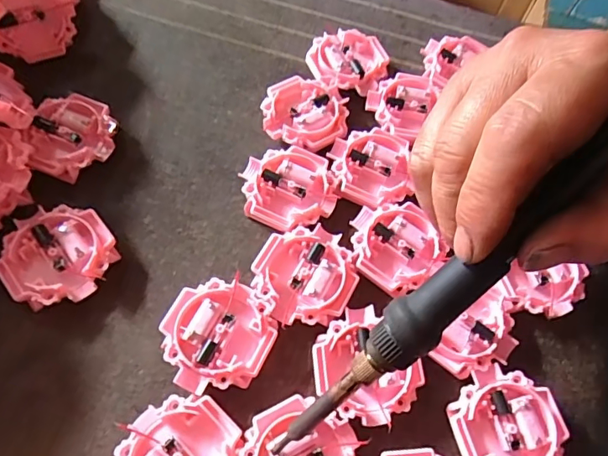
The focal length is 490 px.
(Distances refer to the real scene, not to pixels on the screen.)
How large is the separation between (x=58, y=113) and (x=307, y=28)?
0.18 m

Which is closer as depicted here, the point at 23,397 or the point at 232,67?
the point at 23,397

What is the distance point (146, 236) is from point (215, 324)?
0.230 feet

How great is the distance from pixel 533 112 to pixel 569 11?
1.42 meters

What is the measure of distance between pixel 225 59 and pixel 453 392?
0.844 feet

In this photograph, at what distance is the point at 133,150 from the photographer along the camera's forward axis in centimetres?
30.2

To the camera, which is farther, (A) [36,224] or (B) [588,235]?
(A) [36,224]

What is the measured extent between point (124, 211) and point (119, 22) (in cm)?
15.2

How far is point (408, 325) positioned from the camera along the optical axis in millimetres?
174

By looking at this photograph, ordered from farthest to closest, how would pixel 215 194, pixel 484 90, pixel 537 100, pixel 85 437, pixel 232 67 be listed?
pixel 232 67
pixel 215 194
pixel 85 437
pixel 484 90
pixel 537 100

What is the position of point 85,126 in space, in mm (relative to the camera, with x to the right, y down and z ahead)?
(-126, -59, 290)

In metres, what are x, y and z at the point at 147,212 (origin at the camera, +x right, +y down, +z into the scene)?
(-0.088, -0.009, 0.284)

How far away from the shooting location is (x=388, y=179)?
290 mm

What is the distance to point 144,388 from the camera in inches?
9.46

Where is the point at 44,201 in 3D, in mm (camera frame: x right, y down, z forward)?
(-144, -15, 282)

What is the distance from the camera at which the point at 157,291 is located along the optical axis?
0.26m

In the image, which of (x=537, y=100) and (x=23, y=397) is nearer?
(x=537, y=100)

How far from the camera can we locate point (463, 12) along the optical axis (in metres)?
0.38

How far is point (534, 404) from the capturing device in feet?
0.76

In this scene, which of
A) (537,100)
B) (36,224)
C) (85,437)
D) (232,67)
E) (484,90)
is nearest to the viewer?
(537,100)

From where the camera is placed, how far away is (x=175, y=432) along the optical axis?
0.23 metres

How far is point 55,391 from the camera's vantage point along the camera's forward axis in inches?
9.41
